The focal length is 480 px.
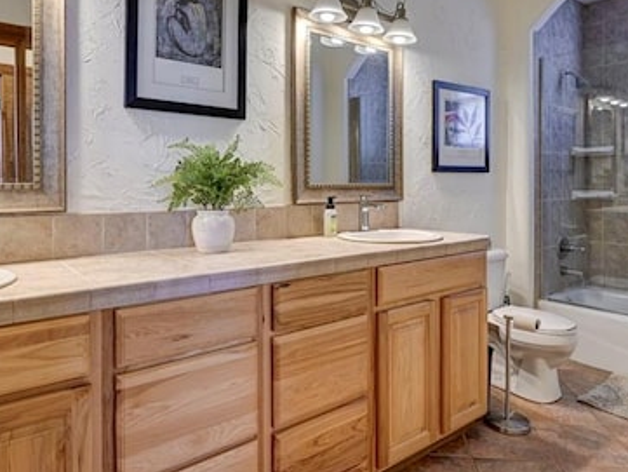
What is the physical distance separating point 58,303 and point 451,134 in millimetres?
2276

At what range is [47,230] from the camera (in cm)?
149

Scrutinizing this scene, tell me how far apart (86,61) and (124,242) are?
61 cm

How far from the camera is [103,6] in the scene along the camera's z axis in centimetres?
152

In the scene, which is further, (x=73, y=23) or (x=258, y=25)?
(x=258, y=25)

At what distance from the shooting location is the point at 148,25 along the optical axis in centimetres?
162

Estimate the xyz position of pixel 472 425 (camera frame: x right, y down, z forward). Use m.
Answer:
(0.72, 0.84, 2.26)

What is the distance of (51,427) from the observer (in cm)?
110

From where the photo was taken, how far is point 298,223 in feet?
6.86

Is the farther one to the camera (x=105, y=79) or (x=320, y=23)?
(x=320, y=23)

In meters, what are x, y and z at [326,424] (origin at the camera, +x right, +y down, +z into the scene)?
(0.04, 0.60, 1.62)

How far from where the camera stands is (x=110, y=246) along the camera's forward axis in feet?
5.30

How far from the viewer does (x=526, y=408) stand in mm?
2479

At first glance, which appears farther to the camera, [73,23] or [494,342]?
[494,342]

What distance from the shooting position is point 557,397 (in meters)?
2.55

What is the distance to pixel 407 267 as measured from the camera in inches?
70.9

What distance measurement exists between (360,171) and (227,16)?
951 mm

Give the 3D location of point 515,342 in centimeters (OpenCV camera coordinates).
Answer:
(100, 51, 242)

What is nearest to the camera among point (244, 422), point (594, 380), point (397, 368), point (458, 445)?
point (244, 422)

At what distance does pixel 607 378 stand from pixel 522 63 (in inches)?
77.1

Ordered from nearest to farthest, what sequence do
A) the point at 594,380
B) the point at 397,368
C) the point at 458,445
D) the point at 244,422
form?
the point at 244,422 < the point at 397,368 < the point at 458,445 < the point at 594,380

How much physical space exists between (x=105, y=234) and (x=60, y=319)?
562mm

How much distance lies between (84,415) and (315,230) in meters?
1.22
